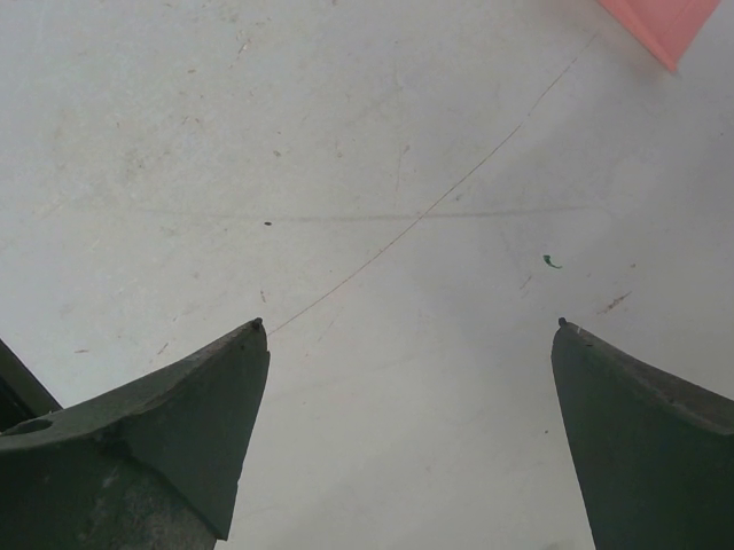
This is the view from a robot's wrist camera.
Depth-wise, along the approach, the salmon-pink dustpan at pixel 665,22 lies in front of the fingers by 9 in.
